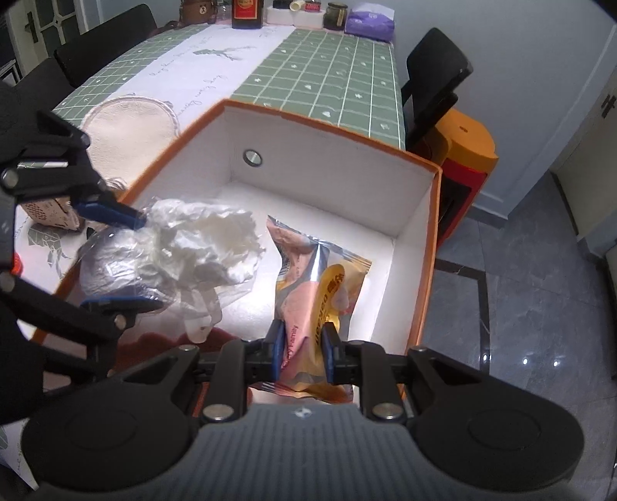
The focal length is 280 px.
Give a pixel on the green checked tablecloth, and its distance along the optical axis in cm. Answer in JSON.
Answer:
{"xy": [328, 69], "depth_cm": 52.0}

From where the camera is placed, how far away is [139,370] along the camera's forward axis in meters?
0.071

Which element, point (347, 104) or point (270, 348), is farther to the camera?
point (347, 104)

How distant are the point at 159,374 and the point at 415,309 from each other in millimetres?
146

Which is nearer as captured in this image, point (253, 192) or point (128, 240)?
point (128, 240)

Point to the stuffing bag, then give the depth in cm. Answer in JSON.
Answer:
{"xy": [192, 246], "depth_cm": 13.5}

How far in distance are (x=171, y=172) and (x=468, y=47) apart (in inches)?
40.86

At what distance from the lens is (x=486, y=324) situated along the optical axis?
3.474ft

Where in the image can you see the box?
(417, 215)

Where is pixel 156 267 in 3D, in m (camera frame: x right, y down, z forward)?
(-0.077, 0.004, 0.138)

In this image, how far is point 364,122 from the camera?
0.420 m

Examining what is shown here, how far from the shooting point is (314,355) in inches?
5.07

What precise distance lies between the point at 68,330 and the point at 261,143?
242 millimetres

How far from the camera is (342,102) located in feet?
1.464

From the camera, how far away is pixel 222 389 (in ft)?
0.212

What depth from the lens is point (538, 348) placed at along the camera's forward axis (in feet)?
3.317

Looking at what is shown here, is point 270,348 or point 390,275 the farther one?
point 390,275

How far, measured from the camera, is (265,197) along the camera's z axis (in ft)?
1.062

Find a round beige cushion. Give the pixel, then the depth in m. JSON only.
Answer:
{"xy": [130, 130], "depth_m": 0.265}

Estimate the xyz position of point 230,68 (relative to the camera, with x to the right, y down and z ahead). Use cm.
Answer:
(-15.3, -40.0, 49.4)

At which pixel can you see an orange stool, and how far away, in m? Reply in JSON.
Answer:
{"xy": [467, 153], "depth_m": 0.724}

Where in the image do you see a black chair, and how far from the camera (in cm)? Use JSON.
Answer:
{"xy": [435, 73], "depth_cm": 44.9}

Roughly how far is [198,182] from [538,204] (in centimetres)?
216.7
